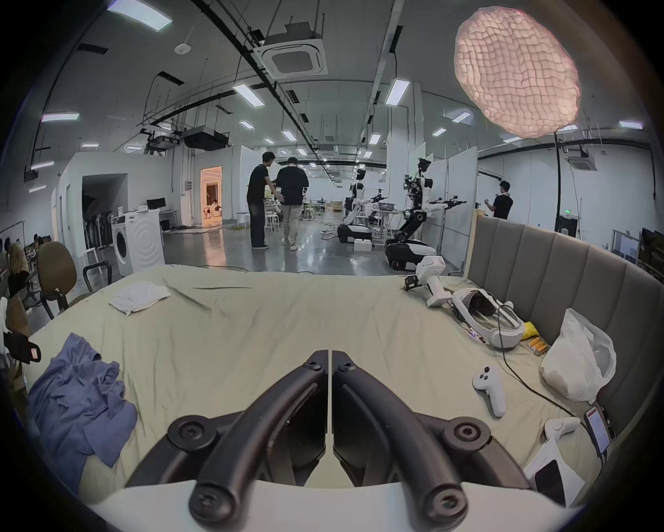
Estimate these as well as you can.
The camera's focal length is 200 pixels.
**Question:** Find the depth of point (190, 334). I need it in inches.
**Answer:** 17.2in

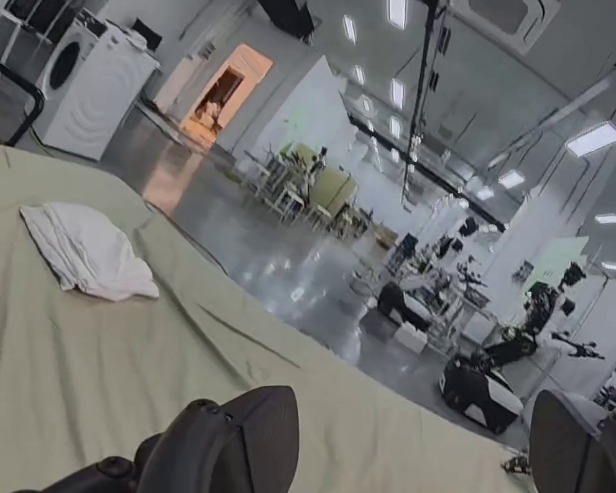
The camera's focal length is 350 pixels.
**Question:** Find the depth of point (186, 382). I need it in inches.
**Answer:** 20.6in

